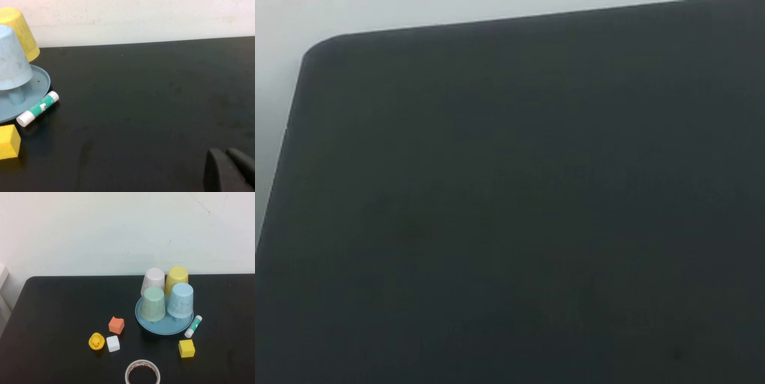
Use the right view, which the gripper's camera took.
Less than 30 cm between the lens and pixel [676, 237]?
no
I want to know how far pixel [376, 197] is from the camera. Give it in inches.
19.7 in
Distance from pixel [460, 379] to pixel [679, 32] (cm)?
32.3 cm
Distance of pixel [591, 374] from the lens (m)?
0.389 m
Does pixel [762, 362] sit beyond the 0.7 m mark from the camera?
no
